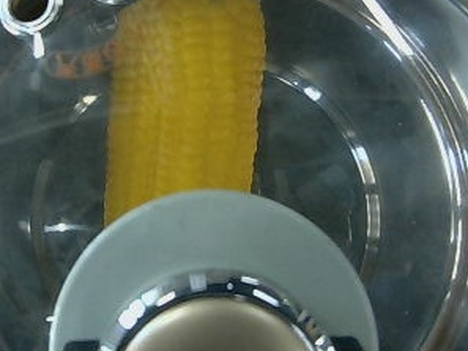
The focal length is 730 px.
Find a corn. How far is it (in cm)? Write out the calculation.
Position in the image: (183, 101)
Endpoints: (110, 96), (261, 103)
Size in pixels = √((261 − 110)² + (103 − 96)²) = 151 px
Real size ≈ 4.9 cm
Distance from the camera = focal length × real size ÷ size in pixels = 730 × 4.9 ÷ 151 = 23.7 cm
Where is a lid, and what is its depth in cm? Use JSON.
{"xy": [437, 128], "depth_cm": 25.0}
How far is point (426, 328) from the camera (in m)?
0.26
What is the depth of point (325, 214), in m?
0.28
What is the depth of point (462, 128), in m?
0.24
